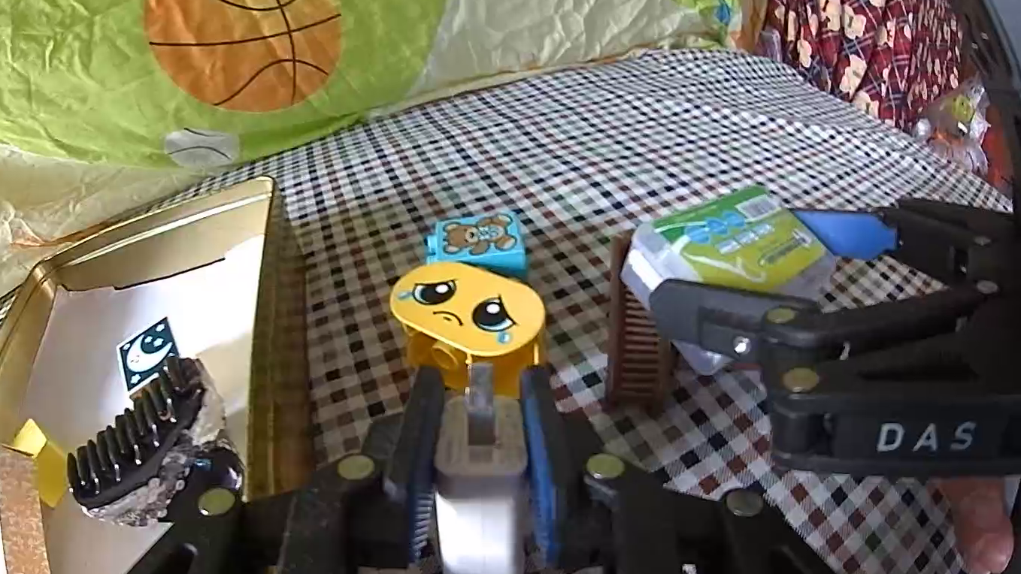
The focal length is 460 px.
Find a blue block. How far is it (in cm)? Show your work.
Location: (477, 242)
Edge pixels: (432, 230), (526, 247)
Span in the image = sqrt((526 - 432)**2 + (247 - 230)**2) = 96 px
Real span ~ 4.4 cm
Depth = focal length * real span / span in the image = 460 * 4.4 / 96 = 21.1 cm
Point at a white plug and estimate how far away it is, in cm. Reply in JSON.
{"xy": [481, 510], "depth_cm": 8.8}
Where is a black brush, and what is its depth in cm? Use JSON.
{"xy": [131, 439], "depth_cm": 10.8}
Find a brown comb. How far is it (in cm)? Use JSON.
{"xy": [634, 357], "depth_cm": 16.1}
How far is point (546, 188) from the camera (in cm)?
28.4
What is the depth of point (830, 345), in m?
0.074
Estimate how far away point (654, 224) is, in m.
0.144
